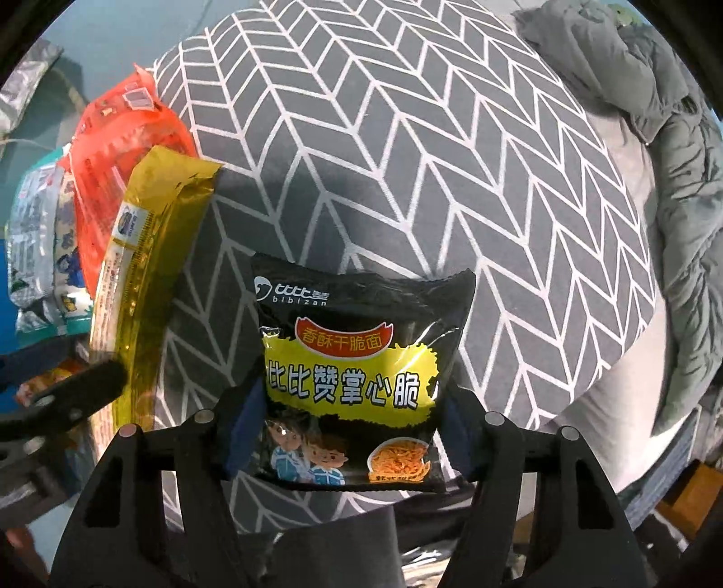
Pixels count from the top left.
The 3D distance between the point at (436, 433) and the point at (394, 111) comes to 5 in.
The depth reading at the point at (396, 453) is 3 in.
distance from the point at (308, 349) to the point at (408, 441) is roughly 2 in
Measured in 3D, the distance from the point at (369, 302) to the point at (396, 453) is 2 in.
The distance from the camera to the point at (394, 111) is 4 in.
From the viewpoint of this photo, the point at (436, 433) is 4 in away.
